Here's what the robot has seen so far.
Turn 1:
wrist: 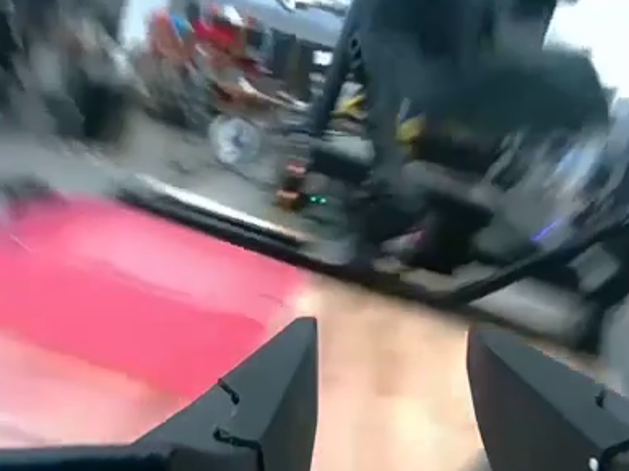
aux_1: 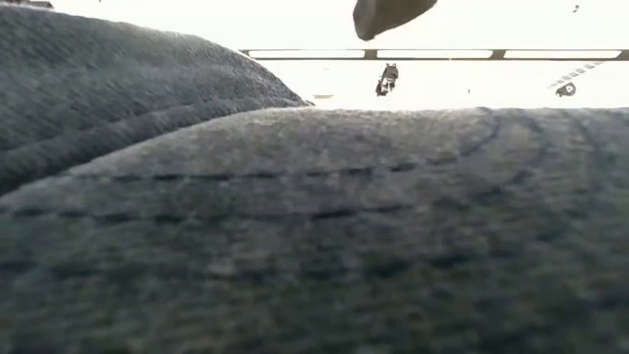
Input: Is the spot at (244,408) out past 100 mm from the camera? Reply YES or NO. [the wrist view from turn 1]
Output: NO
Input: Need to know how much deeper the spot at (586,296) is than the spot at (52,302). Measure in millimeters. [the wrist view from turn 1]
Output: 411
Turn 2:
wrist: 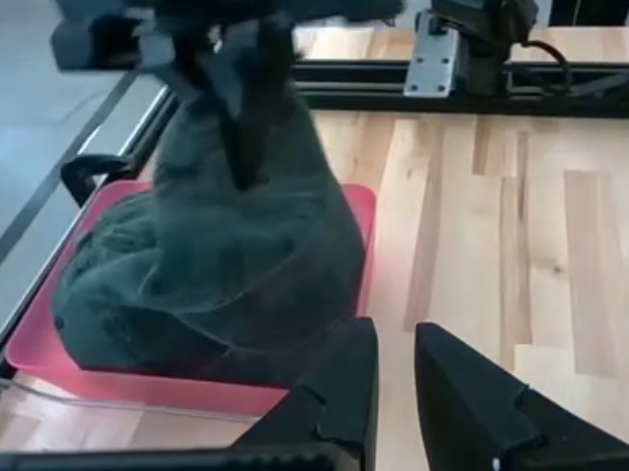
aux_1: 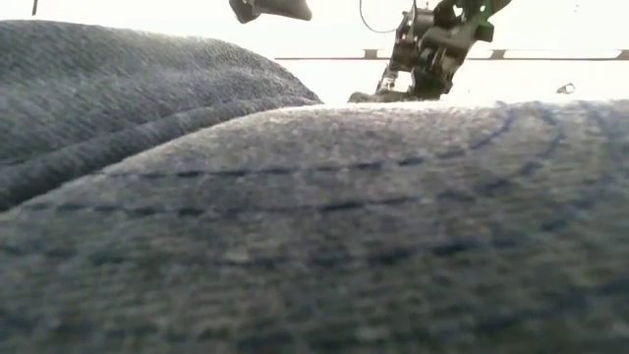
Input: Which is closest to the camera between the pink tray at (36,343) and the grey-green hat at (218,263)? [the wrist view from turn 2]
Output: grey-green hat
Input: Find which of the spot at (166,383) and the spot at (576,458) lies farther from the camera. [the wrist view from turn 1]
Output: spot at (166,383)
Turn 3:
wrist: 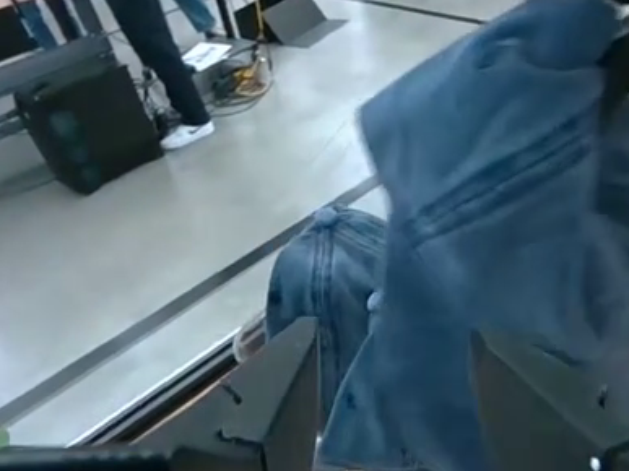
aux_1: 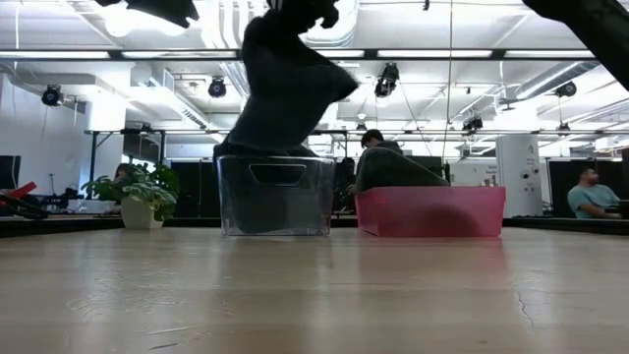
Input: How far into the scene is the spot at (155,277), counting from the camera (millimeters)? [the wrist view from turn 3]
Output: 1974
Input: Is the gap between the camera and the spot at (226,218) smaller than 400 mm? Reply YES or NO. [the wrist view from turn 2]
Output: YES
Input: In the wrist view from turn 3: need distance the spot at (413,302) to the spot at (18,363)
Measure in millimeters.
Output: 1900
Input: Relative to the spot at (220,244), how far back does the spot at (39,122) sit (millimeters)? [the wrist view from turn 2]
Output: 2005
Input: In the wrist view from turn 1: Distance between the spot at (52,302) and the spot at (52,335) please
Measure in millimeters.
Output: 25
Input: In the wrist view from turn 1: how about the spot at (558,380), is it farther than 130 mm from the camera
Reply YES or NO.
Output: NO
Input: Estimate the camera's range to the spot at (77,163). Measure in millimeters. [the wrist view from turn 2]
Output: 580
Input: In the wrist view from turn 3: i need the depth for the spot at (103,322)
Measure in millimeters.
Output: 1831
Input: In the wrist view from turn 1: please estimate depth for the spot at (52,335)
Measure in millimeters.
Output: 349
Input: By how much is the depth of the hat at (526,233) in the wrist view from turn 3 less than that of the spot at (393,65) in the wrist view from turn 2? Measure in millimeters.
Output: 467
